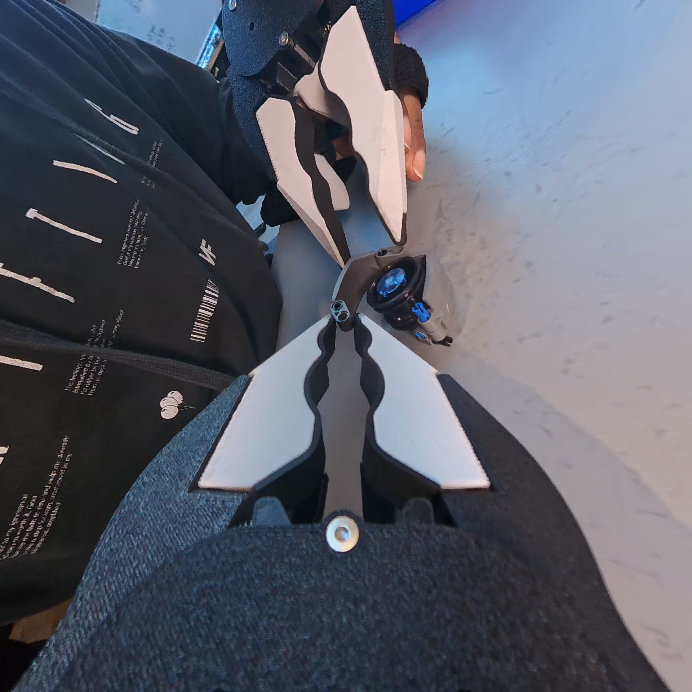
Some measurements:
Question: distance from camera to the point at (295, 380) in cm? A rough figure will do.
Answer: 9

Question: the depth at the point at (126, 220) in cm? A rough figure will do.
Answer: 20

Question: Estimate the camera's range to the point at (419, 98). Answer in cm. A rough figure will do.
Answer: 16

